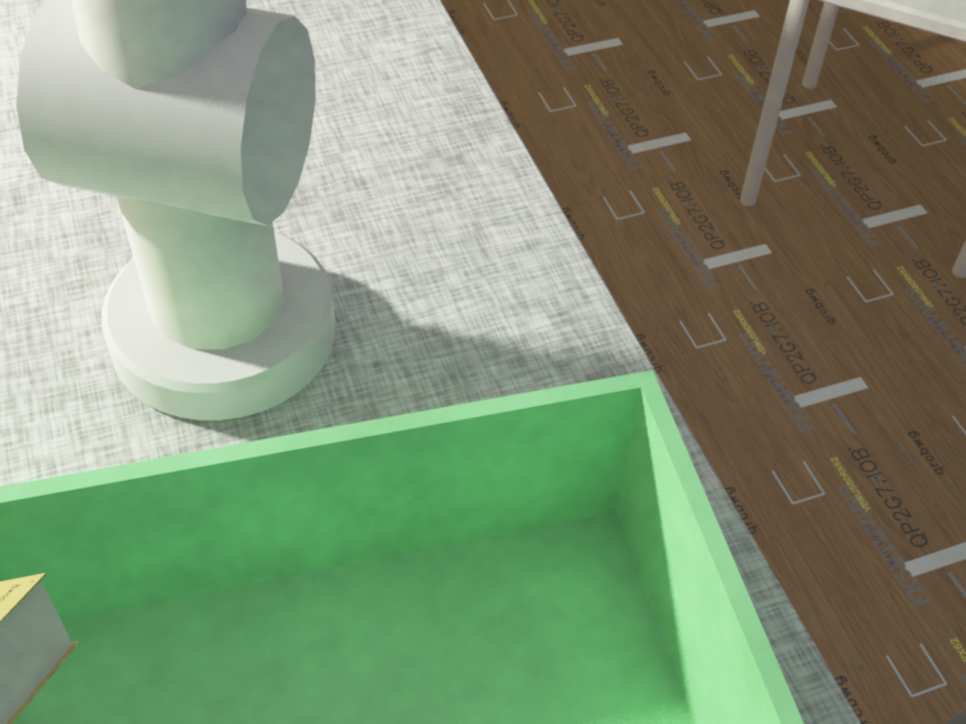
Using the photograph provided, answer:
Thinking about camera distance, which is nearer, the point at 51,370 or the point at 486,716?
the point at 486,716

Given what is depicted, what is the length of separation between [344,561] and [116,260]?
295 mm

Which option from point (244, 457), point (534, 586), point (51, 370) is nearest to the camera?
point (244, 457)

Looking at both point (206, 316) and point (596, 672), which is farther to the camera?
point (206, 316)

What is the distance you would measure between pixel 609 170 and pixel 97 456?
1610 mm

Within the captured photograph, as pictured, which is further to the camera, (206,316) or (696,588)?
(206,316)

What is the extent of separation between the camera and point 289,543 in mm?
649

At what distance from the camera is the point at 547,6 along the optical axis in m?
2.54

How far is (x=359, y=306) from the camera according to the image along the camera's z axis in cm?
81.0

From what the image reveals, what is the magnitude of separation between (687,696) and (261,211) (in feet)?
1.10

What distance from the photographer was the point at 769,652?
52.5 centimetres

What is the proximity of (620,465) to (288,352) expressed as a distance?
8.45 inches

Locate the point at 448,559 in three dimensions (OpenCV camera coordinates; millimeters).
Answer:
(-19, 111, 685)

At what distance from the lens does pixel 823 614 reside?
64.77 inches

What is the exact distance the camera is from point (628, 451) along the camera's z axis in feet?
2.17

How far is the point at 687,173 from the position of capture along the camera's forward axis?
2.21 m

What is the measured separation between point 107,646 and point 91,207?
351 millimetres

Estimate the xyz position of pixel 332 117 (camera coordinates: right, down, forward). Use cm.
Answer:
(-11.6, -18.9, 93.5)

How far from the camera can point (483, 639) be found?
654 millimetres

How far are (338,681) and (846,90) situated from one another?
2039 millimetres

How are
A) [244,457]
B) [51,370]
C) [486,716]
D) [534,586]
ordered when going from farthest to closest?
[51,370], [534,586], [486,716], [244,457]

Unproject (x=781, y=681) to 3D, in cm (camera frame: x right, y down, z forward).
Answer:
(12.7, 13.6, 51.6)

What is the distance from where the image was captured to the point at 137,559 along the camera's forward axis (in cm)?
62.7
